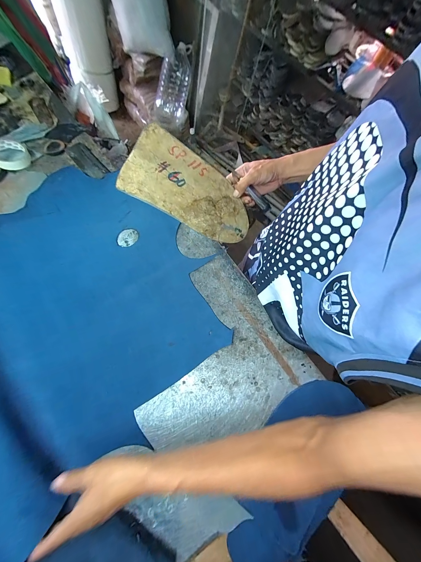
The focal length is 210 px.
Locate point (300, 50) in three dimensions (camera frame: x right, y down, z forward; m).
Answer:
(0.454, -1.159, 1.084)

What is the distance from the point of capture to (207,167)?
18.02 inches

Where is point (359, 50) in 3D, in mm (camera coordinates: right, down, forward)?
(902, -1393, 1296)

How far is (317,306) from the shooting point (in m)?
0.272

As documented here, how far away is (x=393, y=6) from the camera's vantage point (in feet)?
2.576

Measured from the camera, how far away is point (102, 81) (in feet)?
5.258

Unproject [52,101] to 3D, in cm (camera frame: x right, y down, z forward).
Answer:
(-50.9, -57.7, 69.9)

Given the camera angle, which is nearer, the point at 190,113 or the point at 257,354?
the point at 257,354

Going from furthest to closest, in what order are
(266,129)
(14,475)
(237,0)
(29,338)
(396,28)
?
1. (266,129)
2. (237,0)
3. (396,28)
4. (29,338)
5. (14,475)

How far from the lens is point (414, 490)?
0.161 meters

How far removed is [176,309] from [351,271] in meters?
0.355

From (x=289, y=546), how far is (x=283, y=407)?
213 millimetres

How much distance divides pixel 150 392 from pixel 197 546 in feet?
0.869

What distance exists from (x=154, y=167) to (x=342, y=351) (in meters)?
0.440

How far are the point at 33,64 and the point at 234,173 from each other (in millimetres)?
844

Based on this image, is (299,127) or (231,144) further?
(231,144)

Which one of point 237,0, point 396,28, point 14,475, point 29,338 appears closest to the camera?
point 14,475

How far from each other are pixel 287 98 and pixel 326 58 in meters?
0.226

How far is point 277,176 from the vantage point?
1.488 ft

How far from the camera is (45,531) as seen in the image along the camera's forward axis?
0.920 feet

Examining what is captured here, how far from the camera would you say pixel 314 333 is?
0.287 metres

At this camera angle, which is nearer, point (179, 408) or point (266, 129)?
point (179, 408)

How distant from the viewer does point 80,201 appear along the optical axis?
1.759ft
